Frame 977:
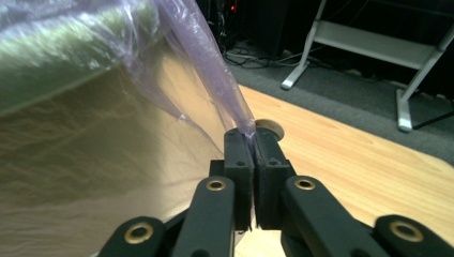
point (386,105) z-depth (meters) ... 1.58
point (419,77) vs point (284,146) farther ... point (419,77)
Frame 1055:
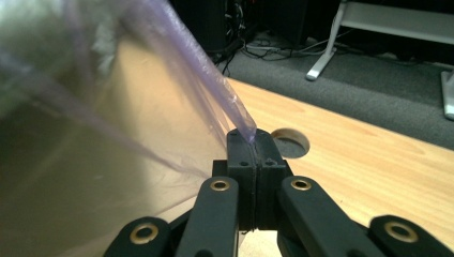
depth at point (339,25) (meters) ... 1.65
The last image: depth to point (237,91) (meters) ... 0.36
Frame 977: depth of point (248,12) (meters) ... 1.79
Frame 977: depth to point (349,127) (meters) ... 0.35
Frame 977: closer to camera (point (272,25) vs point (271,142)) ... point (271,142)
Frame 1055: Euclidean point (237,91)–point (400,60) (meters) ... 1.86
